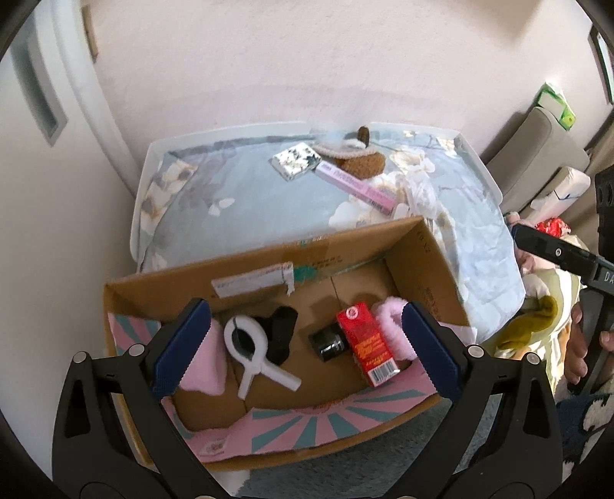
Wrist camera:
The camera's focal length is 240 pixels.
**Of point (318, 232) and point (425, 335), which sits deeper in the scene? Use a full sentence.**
Between point (318, 232) and point (425, 335), the greater distance from the camera belongs to point (318, 232).

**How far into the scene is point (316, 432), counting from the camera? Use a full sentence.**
The distance between the camera and point (316, 432) comes out to 6.4in.

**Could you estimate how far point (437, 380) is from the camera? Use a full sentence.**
In this image, the depth of point (437, 380) is roughly 2.8in.

